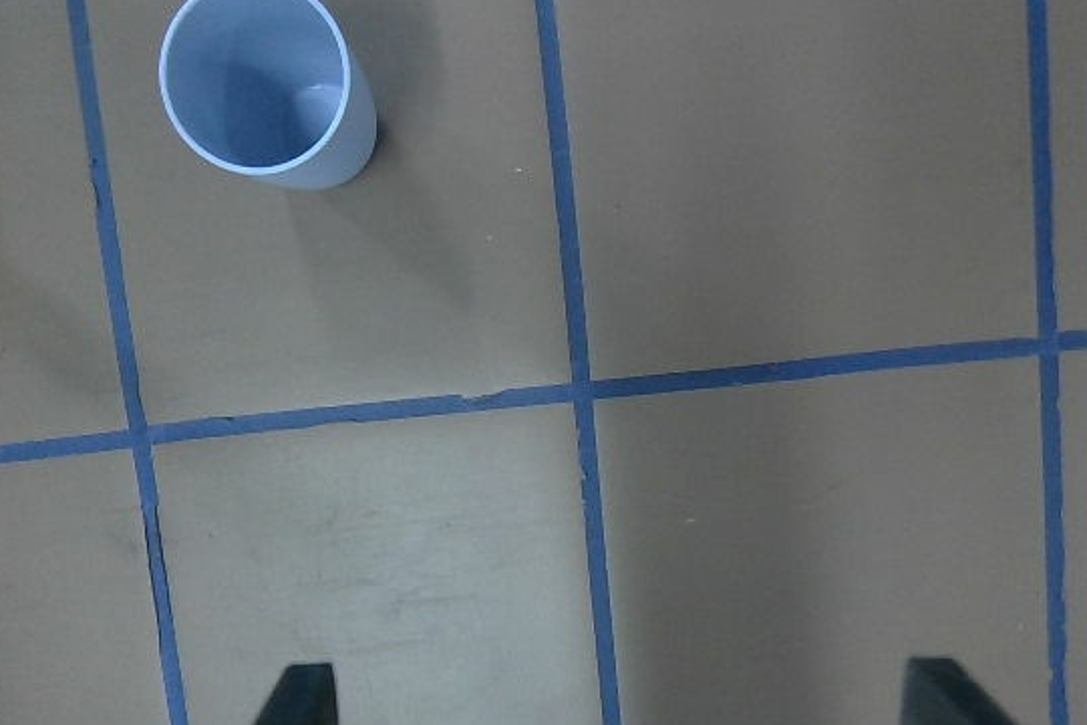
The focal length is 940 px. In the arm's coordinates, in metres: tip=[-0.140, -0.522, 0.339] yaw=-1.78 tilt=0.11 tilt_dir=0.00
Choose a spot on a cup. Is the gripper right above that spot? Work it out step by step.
Cup: pixel (266, 95)
Where the gripper would land: (602, 465)
Gap right in the image ≈ -0.163 m
Gap up in the image ≈ 0.187 m
Image right, in the arm's axes = (cos(yaw), sin(yaw)) = (cos(-1.78), sin(-1.78)) = (-0.208, -0.978)
Image up, in the arm's axes = (-sin(yaw), cos(yaw)) = (0.978, -0.208)
Move = gap right × image right + gap up × image up = -0.163 × (-0.208, -0.978) + 0.187 × (0.978, -0.208) = (0.217, 0.121) m
Goal = tip + move = (-0.140, -0.522) + (0.217, 0.121) = (0.077, -0.401) m
Length of the move = √(0.217² + 0.121²) = 0.248 m
Lined up (within 0.02 m)? 0.248 ≥ 0.02, so no
